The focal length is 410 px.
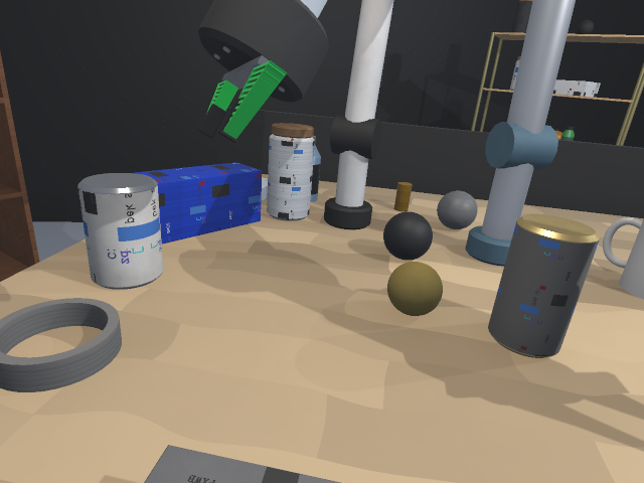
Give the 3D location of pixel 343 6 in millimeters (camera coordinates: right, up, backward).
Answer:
(124, 1344, -2340)

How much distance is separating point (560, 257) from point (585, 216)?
2.103ft

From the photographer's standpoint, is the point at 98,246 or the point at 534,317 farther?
the point at 98,246

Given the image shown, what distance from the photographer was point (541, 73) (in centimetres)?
50.2

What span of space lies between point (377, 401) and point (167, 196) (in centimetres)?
37.8

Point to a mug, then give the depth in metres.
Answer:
(636, 260), 0.522 metres

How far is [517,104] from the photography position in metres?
0.526

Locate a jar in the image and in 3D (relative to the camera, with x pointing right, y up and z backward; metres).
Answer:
(290, 171), at (-0.050, 0.111, -0.646)

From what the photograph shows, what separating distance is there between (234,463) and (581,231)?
32.2 cm

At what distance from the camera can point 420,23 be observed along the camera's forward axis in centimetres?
246.6

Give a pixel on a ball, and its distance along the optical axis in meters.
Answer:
(415, 289), 0.402 meters

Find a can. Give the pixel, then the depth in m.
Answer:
(541, 284), 0.352 m

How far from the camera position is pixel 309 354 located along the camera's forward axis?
1.173 ft

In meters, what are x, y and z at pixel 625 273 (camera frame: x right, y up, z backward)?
(0.401, -0.042, -0.541)

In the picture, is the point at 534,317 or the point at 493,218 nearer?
the point at 534,317

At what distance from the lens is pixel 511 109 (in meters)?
0.537

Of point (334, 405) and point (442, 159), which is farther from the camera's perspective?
point (442, 159)

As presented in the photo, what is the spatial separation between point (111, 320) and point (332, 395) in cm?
19.2

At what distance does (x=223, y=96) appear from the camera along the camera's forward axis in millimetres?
338

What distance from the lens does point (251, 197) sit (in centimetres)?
64.0

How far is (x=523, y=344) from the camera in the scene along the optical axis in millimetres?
375
